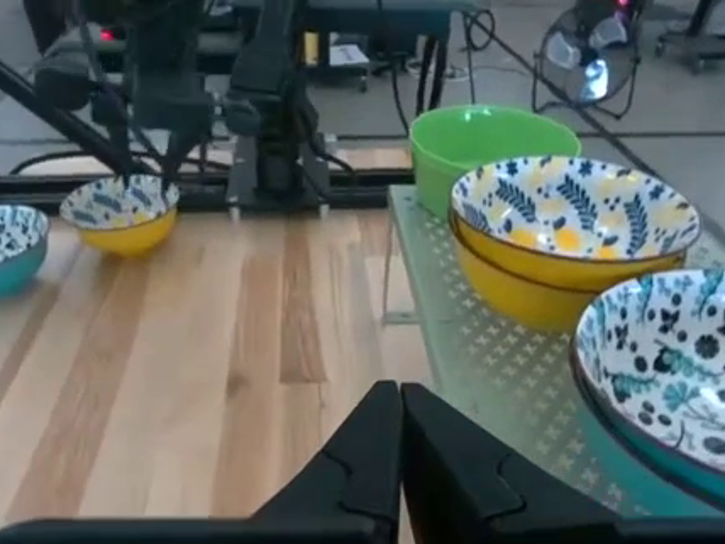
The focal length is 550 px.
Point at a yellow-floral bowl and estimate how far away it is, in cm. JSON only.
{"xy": [119, 212], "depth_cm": 62.3}
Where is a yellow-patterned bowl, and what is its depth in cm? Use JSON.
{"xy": [541, 305], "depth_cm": 26.8}
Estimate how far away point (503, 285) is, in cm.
26.4
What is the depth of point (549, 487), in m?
0.065
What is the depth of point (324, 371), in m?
0.467
